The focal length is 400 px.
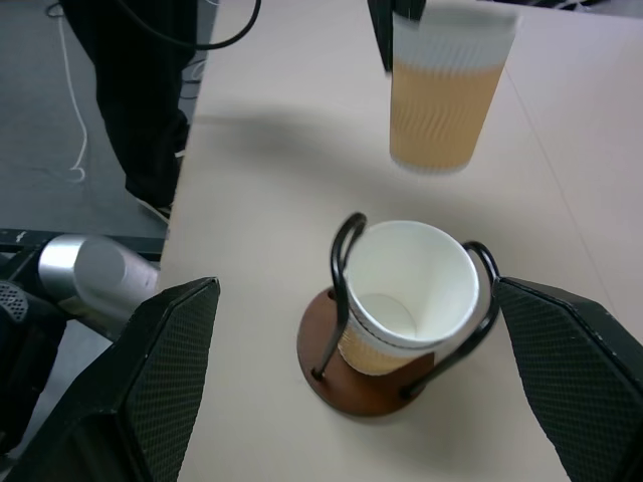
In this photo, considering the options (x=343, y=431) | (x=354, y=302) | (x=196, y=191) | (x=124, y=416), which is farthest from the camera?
(x=196, y=191)

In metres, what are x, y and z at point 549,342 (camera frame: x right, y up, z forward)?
(0.047, -0.021, 0.080)

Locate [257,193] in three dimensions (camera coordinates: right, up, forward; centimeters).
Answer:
(-5.5, 4.5, 37.6)

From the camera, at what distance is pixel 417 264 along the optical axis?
232mm

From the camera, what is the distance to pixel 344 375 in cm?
28.7

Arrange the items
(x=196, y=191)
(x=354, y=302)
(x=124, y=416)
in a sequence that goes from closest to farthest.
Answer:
1. (x=124, y=416)
2. (x=354, y=302)
3. (x=196, y=191)

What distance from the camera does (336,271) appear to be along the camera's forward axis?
200 mm

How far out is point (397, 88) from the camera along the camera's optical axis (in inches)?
9.46

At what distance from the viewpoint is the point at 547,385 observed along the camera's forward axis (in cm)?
8.0

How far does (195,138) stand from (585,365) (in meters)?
0.399

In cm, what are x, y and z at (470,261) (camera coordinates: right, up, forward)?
(7.9, -1.1, 20.2)

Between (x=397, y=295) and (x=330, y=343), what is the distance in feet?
0.176

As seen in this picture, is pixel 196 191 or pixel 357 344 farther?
pixel 196 191

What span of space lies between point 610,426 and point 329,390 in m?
0.234

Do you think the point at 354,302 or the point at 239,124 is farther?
the point at 239,124

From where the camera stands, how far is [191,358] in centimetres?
8.3

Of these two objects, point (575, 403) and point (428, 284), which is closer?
point (575, 403)

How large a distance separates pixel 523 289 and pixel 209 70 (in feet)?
1.510

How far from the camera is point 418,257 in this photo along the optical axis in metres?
0.228

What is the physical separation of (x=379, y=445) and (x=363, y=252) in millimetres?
142

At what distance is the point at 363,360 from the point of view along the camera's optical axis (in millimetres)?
253

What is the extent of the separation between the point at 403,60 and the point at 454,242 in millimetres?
106

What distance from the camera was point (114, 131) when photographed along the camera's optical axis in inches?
37.25
